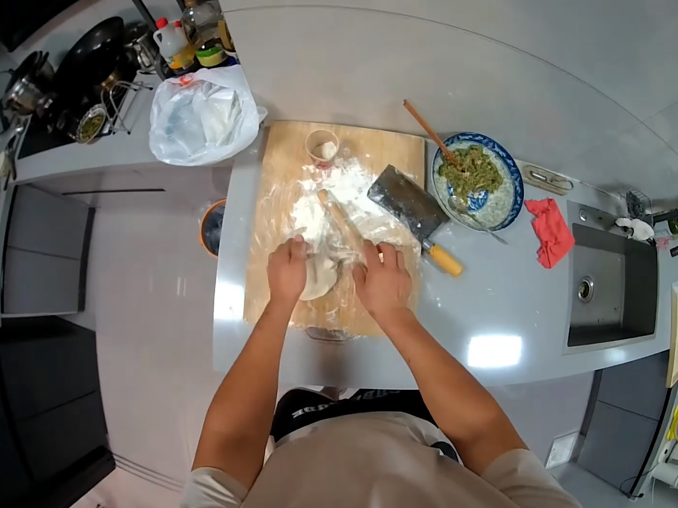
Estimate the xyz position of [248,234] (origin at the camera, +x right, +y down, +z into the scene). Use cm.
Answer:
(-20.0, -4.3, 63.5)

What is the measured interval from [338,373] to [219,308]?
11.74 inches

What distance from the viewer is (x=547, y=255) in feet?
2.050

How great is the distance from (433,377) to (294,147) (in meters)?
0.537

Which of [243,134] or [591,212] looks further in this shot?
[591,212]

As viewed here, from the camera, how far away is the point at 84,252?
1325 millimetres

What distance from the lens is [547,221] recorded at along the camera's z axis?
0.634 meters

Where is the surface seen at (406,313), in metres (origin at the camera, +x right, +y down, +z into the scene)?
(0.114, 0.102, 0.489)

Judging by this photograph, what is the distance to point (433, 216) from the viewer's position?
612 mm

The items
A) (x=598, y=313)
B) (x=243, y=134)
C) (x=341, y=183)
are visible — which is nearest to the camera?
(x=243, y=134)

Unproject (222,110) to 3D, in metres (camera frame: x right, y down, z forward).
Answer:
(-0.259, -0.314, 0.558)

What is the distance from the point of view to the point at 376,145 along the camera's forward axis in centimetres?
63.3

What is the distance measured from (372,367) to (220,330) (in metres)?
0.350

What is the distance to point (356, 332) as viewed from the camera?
1.970 ft

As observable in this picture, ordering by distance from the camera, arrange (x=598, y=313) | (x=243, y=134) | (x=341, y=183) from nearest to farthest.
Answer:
(x=243, y=134), (x=341, y=183), (x=598, y=313)

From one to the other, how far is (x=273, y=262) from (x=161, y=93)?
0.542 m

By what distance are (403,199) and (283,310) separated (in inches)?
13.52

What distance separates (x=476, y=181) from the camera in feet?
2.019

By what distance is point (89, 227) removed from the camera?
1.318 metres

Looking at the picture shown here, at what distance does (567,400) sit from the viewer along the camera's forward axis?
1476 millimetres

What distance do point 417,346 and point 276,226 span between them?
0.365m

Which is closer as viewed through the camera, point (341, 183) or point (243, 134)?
point (243, 134)
